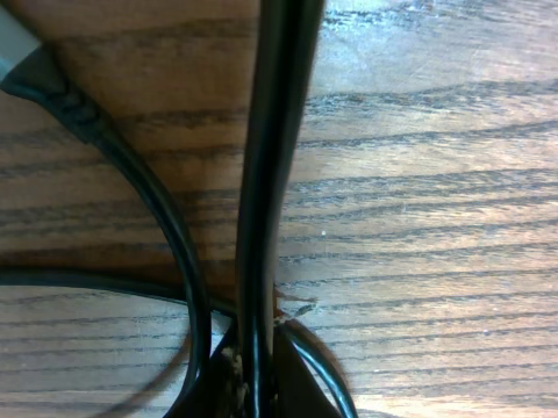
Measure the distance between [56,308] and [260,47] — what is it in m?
0.076

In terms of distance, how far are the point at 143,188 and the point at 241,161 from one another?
0.068 feet

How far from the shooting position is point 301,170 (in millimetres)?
81

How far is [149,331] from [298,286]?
0.039 meters

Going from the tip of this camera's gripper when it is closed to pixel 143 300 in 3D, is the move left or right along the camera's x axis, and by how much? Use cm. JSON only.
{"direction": "left", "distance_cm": 2.7}

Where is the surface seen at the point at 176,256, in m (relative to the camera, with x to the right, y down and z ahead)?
(-0.023, 0.011, 0.083)

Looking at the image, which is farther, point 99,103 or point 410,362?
point 410,362

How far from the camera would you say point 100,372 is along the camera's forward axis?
0.320 ft

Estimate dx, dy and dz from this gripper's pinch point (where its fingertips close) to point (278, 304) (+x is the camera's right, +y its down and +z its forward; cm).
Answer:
(0.5, -1.0, 0.1)

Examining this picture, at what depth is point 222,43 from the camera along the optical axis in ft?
0.224

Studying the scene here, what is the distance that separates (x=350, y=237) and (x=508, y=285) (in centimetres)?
4.8

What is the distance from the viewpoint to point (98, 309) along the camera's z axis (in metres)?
0.089

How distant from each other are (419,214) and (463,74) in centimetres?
3.1

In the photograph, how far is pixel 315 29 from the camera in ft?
0.226

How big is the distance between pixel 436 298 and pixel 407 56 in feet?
0.204

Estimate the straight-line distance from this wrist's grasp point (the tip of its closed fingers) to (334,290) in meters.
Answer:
0.023

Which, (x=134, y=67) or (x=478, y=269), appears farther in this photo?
(x=478, y=269)

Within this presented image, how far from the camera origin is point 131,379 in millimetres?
100

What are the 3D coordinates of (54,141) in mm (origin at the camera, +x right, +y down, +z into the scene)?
(-44, -13, 71)

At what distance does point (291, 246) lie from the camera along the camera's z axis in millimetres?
89

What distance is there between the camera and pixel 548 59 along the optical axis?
0.078 metres

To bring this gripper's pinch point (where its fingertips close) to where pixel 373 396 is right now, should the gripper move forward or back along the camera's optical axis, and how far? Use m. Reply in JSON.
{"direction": "forward", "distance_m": 0.020}

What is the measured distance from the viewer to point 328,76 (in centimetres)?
7.3

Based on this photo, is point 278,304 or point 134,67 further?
point 278,304

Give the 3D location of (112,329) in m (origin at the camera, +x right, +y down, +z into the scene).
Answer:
(-0.042, 0.030, 0.092)
